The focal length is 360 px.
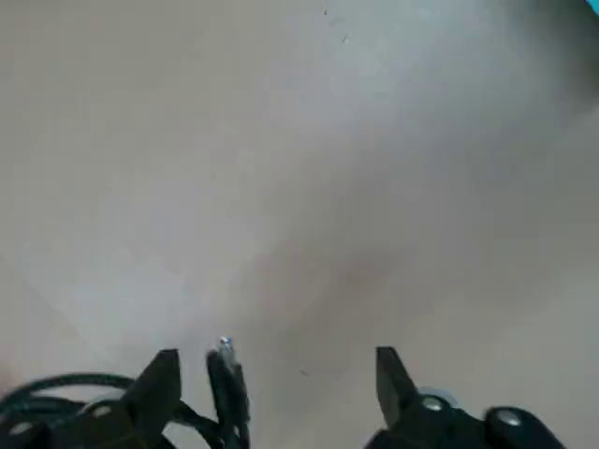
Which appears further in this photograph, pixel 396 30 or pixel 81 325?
pixel 81 325

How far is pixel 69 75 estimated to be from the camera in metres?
0.365

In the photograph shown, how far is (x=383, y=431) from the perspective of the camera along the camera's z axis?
8.2 cm

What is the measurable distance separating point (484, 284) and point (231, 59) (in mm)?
327

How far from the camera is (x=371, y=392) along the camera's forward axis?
382 millimetres

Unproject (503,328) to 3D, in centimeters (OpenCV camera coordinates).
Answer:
(20.0, 10.2, 35.6)

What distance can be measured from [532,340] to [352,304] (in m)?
0.180

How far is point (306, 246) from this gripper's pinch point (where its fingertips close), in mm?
212

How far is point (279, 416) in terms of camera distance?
1.306 ft

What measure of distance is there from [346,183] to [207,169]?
14.0 cm

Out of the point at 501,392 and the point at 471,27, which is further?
the point at 501,392

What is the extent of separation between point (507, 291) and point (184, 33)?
0.400 metres

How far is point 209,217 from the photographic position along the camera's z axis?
1.218 ft

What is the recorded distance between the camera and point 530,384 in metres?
0.362

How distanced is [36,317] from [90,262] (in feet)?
0.330

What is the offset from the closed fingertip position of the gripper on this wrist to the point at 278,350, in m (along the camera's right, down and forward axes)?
(-0.015, 0.078, 0.230)

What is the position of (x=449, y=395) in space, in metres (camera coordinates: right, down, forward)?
(0.153, 0.174, 0.370)

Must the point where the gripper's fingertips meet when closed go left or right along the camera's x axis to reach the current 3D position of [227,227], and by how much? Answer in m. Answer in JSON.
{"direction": "left", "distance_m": 0.066}

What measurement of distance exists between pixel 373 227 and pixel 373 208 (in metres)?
0.019

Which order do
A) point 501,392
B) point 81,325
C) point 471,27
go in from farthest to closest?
point 81,325 > point 501,392 > point 471,27

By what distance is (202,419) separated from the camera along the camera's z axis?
1.145 feet

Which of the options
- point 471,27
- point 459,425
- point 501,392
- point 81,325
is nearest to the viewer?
point 459,425

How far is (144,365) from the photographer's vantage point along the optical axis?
40.5 centimetres

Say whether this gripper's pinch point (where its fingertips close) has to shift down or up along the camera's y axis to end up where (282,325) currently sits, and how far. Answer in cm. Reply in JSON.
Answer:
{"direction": "down", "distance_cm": 4.9}

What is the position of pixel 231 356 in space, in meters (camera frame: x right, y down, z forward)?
(-0.074, 0.141, 0.389)

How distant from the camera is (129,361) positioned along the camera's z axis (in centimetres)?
40.7

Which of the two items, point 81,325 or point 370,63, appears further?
point 81,325
